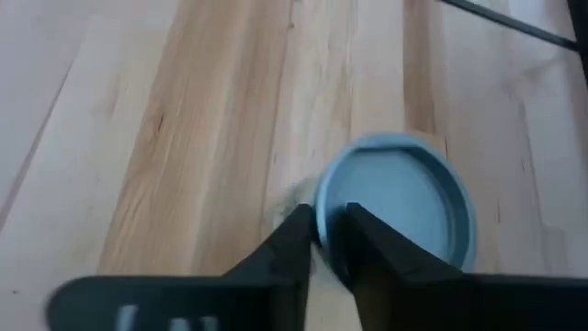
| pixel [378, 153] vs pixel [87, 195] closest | pixel [378, 153] |
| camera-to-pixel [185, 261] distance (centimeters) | 15.6 |
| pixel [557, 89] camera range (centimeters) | 27.3 |
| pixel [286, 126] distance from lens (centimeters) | 19.0 |
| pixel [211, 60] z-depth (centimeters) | 18.7 |
